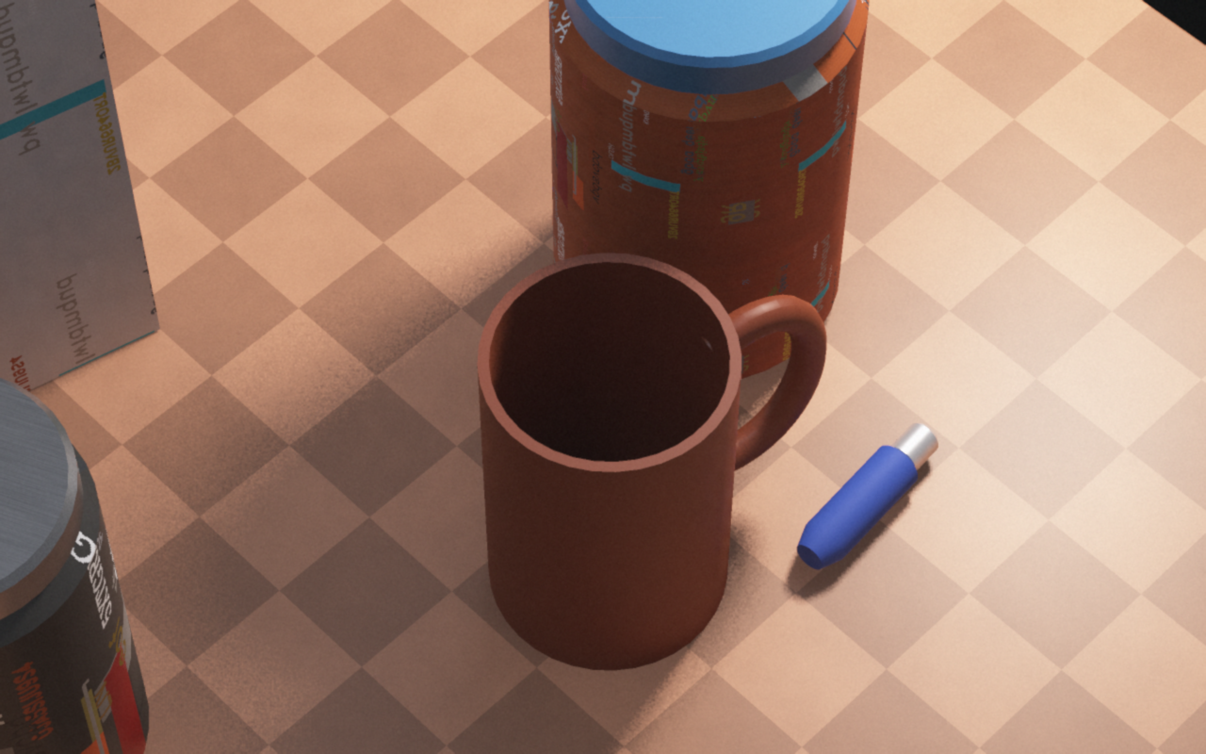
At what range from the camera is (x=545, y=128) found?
1.007 m

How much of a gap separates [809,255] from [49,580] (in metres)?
0.252

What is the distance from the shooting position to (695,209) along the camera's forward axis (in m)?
0.876

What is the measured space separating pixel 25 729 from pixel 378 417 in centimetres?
17.5

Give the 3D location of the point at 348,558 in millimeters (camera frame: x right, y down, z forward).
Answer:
(-73, 52, 920)

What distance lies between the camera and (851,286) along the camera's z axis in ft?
3.195

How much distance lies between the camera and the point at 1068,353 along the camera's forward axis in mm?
960

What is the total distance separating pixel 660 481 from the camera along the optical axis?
2.695ft

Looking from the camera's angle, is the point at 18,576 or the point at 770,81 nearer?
the point at 18,576

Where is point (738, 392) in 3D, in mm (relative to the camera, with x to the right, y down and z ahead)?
(35, 4, 831)

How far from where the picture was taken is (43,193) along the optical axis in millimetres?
886

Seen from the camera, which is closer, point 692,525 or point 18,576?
point 18,576

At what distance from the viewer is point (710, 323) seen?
0.847 meters

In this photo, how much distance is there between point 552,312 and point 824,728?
14.0 cm

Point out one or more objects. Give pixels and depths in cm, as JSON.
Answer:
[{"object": "plug", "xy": [866, 498], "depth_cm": 91.5}]

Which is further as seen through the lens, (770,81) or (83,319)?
(83,319)

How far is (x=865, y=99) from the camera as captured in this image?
3.327 ft

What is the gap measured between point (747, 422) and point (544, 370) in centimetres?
6.6
